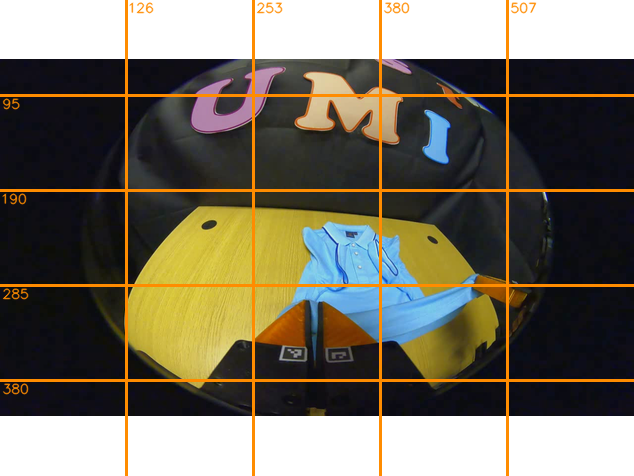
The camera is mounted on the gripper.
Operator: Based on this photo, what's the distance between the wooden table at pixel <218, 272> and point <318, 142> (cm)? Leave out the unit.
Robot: 45.8
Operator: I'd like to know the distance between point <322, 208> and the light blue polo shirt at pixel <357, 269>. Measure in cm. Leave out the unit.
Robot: 29.8
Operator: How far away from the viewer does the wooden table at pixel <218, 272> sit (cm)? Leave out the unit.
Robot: 29.0
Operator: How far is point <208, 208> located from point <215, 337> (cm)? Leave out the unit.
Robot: 51.1
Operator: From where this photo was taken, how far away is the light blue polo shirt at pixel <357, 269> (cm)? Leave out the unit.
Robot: 34.2
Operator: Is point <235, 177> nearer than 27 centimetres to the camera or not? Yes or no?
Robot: No.
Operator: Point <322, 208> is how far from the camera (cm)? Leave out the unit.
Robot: 54.9
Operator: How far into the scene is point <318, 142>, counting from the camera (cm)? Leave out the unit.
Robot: 36.9
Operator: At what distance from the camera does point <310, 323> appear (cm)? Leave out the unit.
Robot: 10.3
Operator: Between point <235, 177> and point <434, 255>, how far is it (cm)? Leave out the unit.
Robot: 71.9
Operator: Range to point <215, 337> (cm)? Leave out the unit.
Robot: 17.5
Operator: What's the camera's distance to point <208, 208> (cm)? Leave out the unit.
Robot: 49.2
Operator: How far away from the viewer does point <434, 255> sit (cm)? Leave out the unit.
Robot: 42.4
